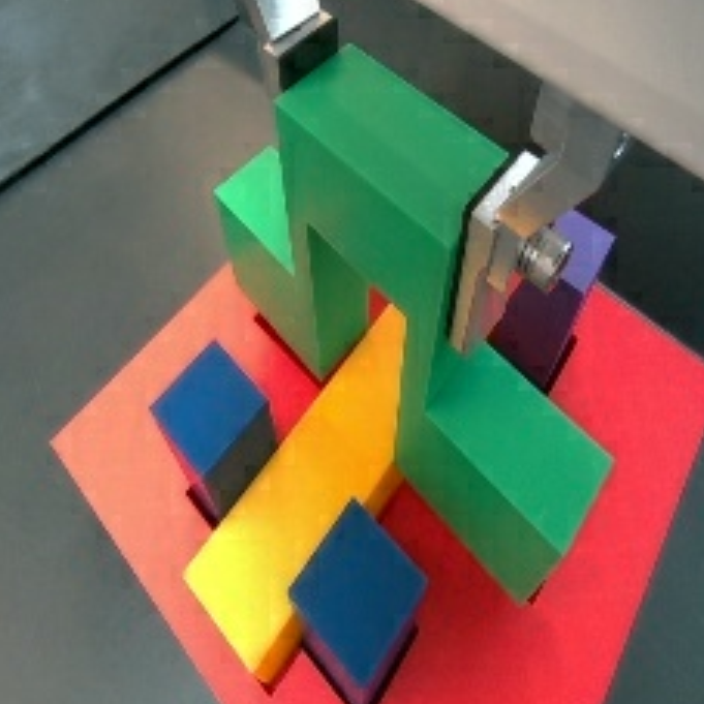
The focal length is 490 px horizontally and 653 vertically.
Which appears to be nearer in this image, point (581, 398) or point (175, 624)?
point (175, 624)

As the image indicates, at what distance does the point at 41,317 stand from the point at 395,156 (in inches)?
11.59

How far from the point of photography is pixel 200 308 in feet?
0.840

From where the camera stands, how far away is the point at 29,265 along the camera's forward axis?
1.122ft

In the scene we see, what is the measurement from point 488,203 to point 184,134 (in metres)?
0.352

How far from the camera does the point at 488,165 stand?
0.123 metres

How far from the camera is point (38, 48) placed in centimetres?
38.0

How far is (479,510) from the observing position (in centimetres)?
16.1

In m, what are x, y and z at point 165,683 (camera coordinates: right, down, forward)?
(-0.088, 0.118, 0.231)

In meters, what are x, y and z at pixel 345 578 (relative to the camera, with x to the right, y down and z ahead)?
(-0.002, 0.050, 0.143)

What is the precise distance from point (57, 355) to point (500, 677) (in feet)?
0.952

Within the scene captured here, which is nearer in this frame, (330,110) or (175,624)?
(330,110)

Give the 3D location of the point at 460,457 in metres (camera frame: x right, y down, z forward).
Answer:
(0.035, 0.025, 0.154)

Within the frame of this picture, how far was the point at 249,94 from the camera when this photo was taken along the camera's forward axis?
41.8cm

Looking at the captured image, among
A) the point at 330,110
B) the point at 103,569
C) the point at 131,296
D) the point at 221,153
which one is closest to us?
the point at 330,110

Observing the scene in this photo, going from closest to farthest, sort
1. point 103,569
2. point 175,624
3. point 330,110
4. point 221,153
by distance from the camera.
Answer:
point 330,110, point 175,624, point 103,569, point 221,153

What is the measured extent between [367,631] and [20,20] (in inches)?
17.11

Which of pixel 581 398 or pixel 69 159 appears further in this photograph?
pixel 69 159

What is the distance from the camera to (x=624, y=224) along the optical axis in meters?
0.291

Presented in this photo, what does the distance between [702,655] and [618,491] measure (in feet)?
0.283

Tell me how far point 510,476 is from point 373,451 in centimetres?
5.8

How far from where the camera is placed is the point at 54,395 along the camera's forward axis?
0.297 metres

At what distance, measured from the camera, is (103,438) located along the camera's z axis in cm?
22.5
